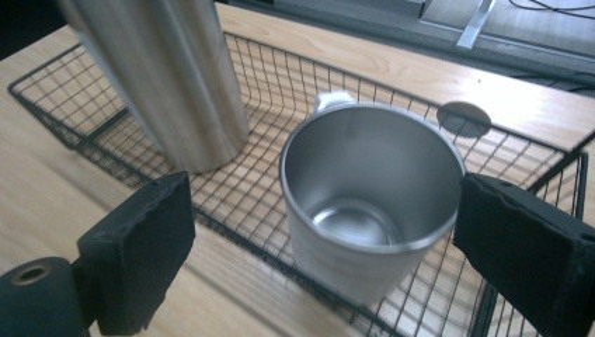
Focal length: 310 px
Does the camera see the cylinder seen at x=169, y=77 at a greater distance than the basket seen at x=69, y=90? No
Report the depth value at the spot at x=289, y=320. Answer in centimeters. 20.0
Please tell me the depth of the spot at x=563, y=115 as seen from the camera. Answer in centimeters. 29.3
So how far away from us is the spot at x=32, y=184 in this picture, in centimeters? 27.9
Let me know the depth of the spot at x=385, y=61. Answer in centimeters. 36.1
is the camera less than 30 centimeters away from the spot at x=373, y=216 Yes
